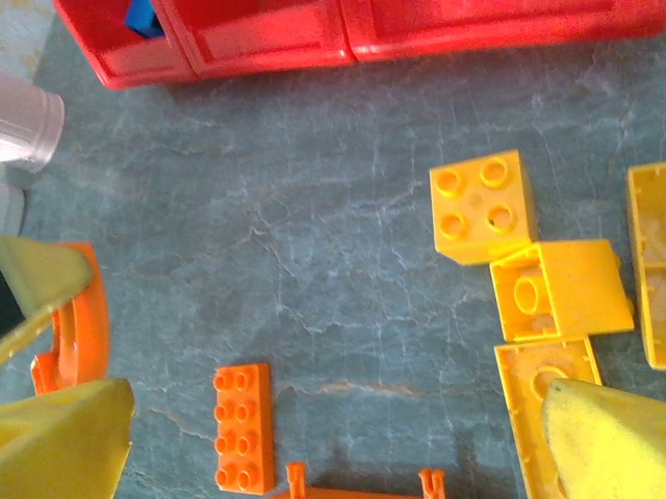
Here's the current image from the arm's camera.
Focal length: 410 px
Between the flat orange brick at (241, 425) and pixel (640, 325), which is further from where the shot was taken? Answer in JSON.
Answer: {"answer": "flat orange brick at (241, 425)"}
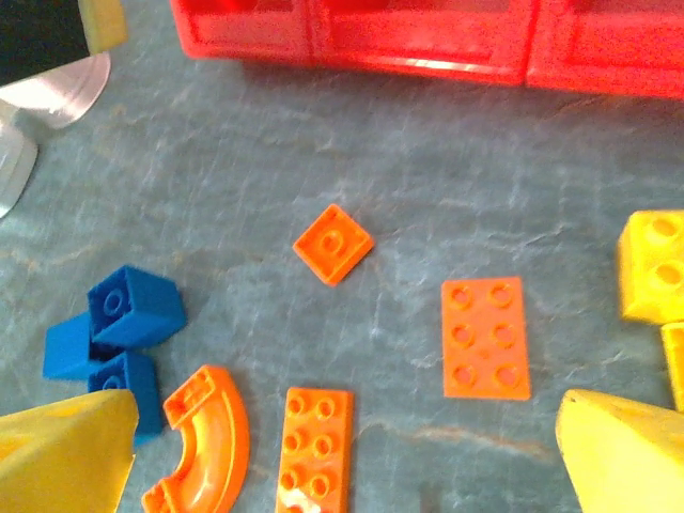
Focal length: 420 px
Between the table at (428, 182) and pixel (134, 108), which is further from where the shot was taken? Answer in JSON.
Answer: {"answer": "pixel (134, 108)"}
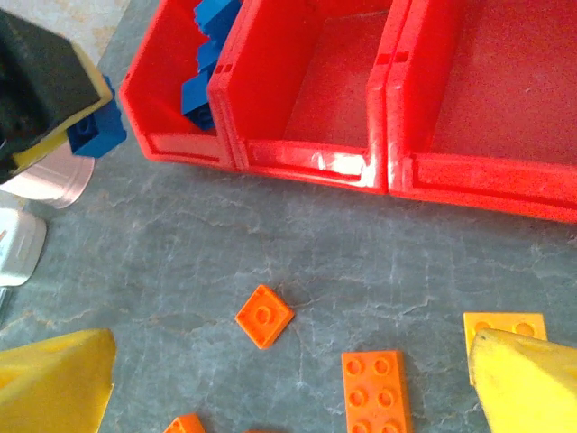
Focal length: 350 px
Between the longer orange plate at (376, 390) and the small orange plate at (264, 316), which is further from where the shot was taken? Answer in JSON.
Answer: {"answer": "small orange plate"}
